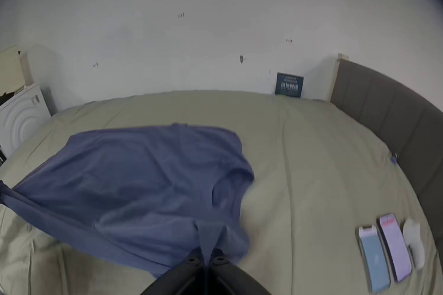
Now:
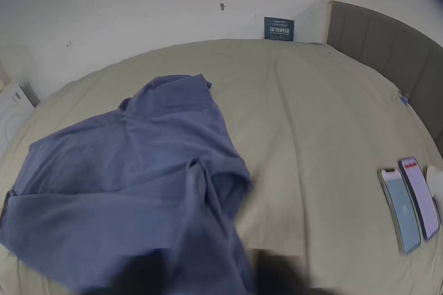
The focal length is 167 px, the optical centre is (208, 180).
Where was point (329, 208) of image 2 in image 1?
[311, 261]
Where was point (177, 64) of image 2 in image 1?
[199, 116]
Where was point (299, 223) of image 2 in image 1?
[288, 270]
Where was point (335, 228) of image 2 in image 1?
[315, 275]
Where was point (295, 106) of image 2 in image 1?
[295, 174]
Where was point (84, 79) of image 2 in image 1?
[106, 104]
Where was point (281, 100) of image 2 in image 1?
[285, 168]
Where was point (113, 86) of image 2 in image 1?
[137, 123]
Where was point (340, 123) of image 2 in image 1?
[330, 190]
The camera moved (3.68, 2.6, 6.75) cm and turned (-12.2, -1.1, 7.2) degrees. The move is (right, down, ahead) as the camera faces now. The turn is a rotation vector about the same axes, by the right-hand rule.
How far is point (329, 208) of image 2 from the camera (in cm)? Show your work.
Match in image 1: (311, 261)
Lens distortion: too large to triangulate
Depth by eye ≈ 16.9 cm
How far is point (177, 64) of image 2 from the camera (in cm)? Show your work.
Match in image 1: (199, 116)
Lens distortion: too large to triangulate
Depth by eye ≈ 43.8 cm
